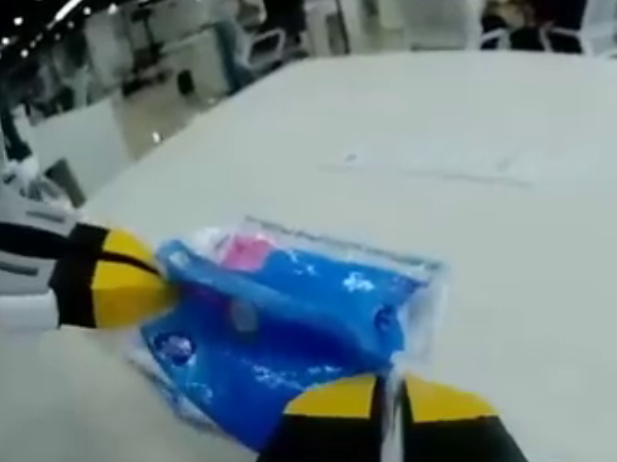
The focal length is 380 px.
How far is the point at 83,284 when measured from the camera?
0.15m

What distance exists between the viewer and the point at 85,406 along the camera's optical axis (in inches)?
11.40

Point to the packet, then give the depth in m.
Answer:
(289, 309), 0.148 m

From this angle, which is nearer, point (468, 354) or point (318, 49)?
point (468, 354)

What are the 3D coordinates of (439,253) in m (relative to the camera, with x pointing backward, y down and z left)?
(-0.325, 0.021, -0.115)

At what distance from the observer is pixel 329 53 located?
3.44 meters

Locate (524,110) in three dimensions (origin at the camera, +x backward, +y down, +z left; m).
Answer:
(-0.503, -0.187, -0.327)

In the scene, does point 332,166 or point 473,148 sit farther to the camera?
point 332,166

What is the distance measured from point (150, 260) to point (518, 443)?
23.1cm

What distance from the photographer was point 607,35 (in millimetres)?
1543

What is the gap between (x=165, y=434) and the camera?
0.835 feet

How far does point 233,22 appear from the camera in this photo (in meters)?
2.95

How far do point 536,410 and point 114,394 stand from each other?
33.7 centimetres

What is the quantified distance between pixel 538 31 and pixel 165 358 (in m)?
2.43

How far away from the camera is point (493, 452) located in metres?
0.07

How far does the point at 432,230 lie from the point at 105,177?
202.8cm

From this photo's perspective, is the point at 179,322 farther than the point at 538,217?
No

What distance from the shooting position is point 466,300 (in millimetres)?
275
